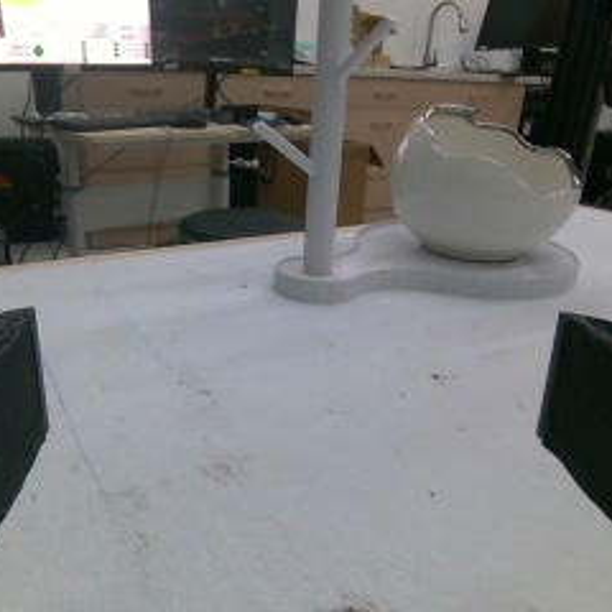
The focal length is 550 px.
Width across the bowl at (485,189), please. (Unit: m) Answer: 0.122 meters.
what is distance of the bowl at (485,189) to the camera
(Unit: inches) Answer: 14.4 inches.
